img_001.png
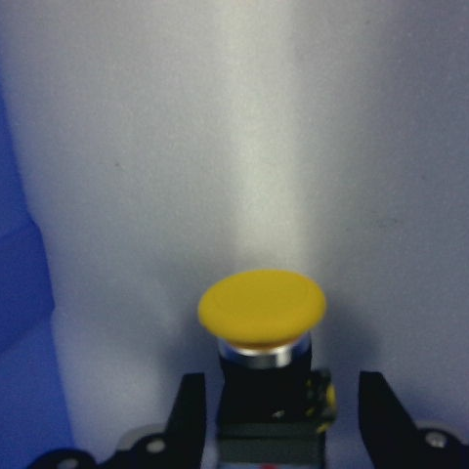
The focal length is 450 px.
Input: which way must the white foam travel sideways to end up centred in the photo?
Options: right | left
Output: left
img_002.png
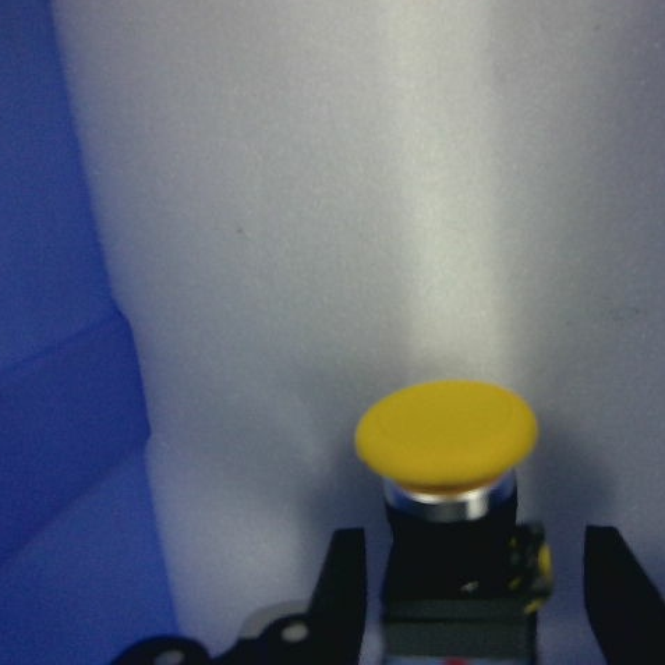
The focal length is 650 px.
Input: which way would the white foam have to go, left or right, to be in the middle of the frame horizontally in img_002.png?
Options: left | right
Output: left
